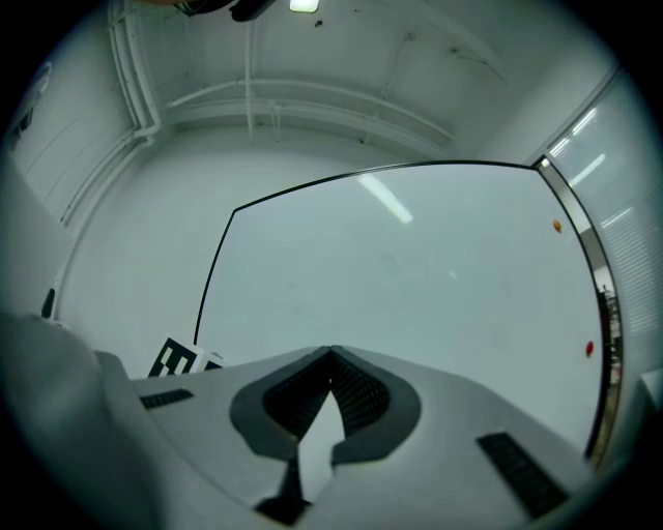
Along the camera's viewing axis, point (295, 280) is 0.36 meters out.
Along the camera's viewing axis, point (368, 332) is 0.27 meters out.
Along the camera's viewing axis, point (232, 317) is 0.37 meters out.
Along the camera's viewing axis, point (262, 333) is 0.33 meters out.
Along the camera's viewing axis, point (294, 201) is 0.48 meters out.
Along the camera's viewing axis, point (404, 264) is 0.29 meters out.
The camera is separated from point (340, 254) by 0.35 meters.
